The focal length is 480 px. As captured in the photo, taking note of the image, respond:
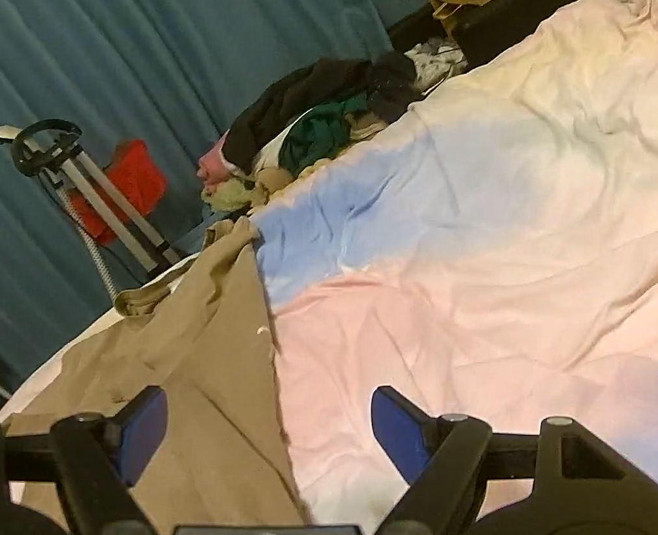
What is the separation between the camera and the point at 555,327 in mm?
275

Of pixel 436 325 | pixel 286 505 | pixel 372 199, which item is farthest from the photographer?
pixel 372 199

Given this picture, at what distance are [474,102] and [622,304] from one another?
16.24 inches

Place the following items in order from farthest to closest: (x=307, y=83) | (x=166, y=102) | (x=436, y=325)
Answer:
(x=166, y=102) → (x=307, y=83) → (x=436, y=325)

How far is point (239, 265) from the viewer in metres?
0.565

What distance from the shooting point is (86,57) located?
4.804 feet

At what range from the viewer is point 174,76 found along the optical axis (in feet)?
5.137

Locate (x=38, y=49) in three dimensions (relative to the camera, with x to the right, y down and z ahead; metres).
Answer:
(-1.034, -0.825, 1.393)

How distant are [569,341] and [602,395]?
5.0 cm

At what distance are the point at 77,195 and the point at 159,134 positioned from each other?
48.3 cm

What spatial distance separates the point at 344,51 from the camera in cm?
168.4

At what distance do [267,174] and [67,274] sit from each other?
102.4 centimetres

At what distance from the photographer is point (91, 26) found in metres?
1.424

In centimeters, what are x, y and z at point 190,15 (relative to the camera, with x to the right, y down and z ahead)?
(-47.0, -91.6, 150.9)

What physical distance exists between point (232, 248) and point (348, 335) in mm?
255

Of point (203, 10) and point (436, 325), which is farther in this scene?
point (203, 10)

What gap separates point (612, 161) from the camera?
0.354 meters

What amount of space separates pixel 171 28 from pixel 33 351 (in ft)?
4.846

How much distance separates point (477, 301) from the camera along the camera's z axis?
1.107ft

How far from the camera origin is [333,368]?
0.370 metres

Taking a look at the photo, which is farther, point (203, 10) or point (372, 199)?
point (203, 10)

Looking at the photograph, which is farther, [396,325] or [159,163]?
[159,163]

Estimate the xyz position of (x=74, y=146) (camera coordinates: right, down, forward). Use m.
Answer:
(-0.721, -0.358, 1.212)
